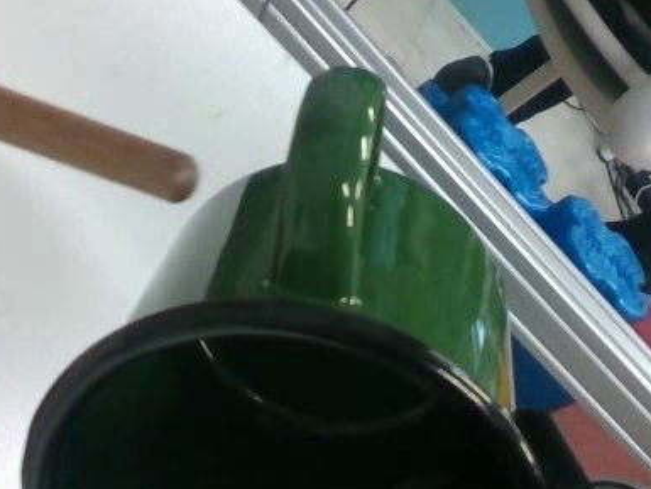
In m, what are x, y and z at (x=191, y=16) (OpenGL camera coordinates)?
(-0.074, 0.126, -0.570)

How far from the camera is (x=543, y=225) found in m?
0.98

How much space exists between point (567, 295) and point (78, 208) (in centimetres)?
54.4

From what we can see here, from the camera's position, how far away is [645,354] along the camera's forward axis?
36.76 inches

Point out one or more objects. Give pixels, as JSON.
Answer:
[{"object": "green mug", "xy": [347, 300]}]

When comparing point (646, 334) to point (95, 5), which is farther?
point (646, 334)

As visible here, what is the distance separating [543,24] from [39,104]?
128.6 cm

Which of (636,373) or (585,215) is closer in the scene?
(636,373)

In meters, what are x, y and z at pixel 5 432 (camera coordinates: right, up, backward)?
(-0.108, -0.064, -0.347)

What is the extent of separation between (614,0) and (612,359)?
1.938ft

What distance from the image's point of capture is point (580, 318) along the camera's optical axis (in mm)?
874

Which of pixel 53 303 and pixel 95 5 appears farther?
pixel 95 5

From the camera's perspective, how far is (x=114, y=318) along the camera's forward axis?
40.9cm

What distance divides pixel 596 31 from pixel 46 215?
3.306 ft

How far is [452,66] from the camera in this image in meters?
1.71

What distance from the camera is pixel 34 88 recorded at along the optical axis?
449 mm

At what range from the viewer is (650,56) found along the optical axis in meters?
1.28

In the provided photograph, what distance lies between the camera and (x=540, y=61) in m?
1.67
